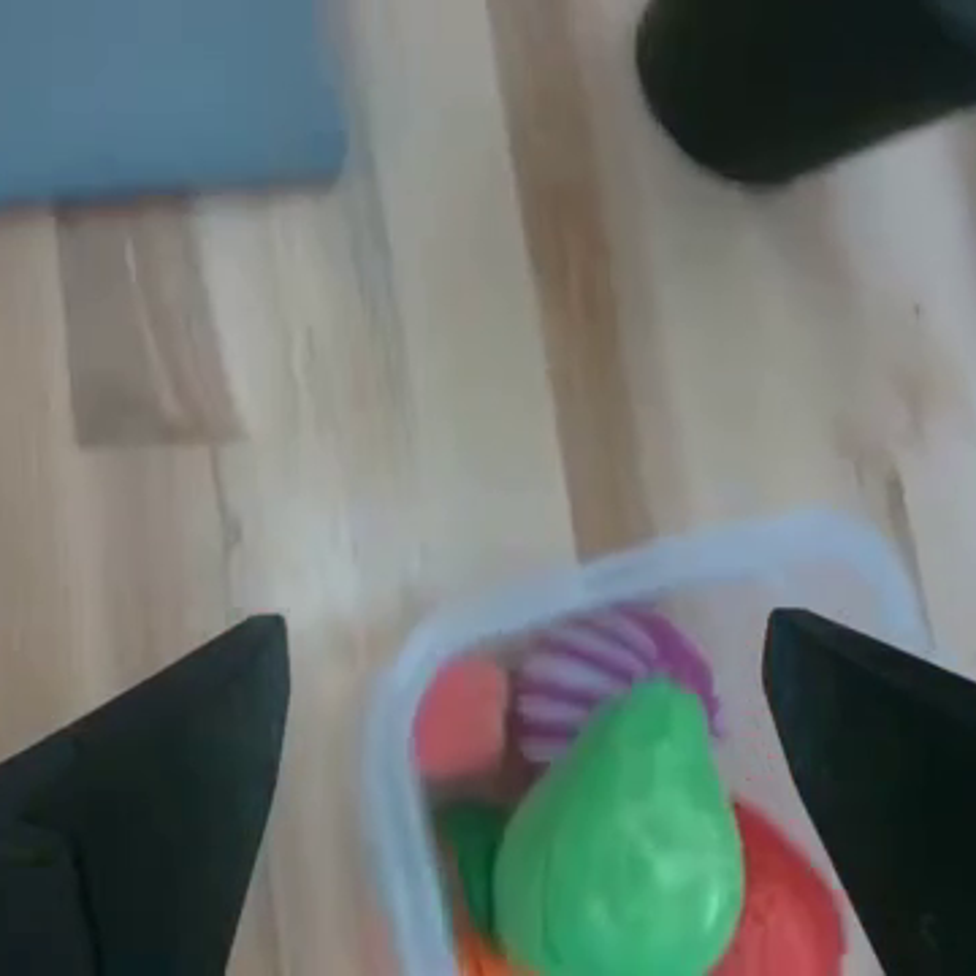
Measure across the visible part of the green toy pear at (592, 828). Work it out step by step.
Actual span ≈ 4.3 cm
Edges: (508, 828), (733, 828)
Apparent span = 733 - 508 = 225 px
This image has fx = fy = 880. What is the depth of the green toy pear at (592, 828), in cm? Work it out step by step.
Distance = focal length * actual span / apparent span = 880 * 4.3 / 225 = 16.8 cm
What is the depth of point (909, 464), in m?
0.308
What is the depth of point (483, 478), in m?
0.249
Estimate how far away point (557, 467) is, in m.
0.258
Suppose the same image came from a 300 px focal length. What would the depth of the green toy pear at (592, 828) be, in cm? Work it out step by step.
Distance = focal length * actual span / apparent span = 300 * 4.3 / 225 = 5.7 cm
